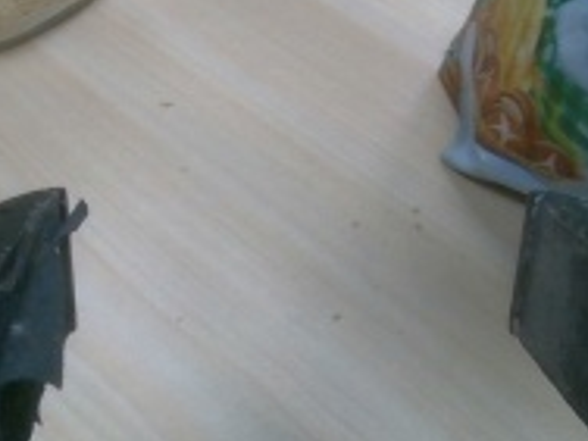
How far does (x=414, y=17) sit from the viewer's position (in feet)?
0.751

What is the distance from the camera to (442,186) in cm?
19.1

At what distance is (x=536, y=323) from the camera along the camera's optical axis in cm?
10.0

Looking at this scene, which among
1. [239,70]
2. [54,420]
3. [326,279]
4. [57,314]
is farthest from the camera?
[239,70]

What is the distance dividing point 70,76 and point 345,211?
0.298ft

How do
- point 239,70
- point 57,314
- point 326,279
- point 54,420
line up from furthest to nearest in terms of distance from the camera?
1. point 239,70
2. point 326,279
3. point 54,420
4. point 57,314

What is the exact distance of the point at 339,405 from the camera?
0.154 meters

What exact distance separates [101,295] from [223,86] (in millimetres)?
75

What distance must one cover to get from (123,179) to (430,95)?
96 mm

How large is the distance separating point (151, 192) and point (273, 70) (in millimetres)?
58

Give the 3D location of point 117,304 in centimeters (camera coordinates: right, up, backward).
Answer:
(-4.2, -2.0, -16.0)

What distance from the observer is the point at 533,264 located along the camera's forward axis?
0.331ft

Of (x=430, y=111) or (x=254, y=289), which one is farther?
(x=430, y=111)

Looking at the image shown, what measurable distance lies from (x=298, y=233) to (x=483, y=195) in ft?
0.174

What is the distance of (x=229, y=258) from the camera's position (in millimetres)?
170

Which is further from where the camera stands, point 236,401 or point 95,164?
point 95,164

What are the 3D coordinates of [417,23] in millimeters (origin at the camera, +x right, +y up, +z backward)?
(40, 66, -227)

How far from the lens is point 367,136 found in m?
0.197

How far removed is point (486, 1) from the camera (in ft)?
0.594

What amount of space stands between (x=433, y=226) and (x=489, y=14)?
56 mm

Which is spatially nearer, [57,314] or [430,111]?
[57,314]

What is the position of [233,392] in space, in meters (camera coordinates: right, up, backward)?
(-0.014, -0.038, -0.152)

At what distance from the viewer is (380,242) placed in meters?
0.178
